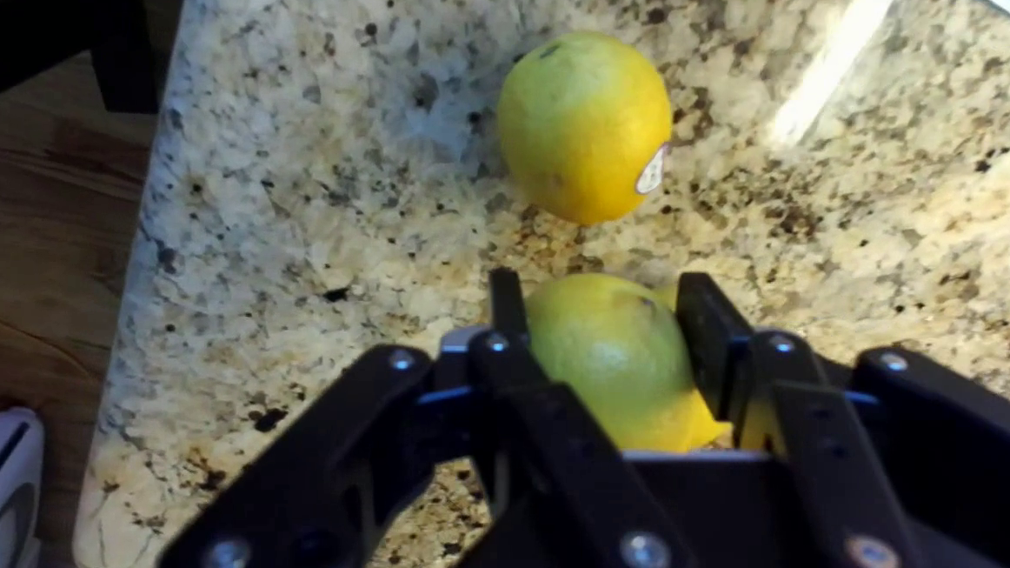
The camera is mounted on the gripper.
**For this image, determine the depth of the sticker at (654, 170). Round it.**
Approximately 21 centimetres.

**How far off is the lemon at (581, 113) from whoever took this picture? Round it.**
19 centimetres.

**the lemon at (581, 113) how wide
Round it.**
6 centimetres, roughly.

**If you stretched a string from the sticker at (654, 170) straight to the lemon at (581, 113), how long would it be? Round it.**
Estimated: 3 centimetres.

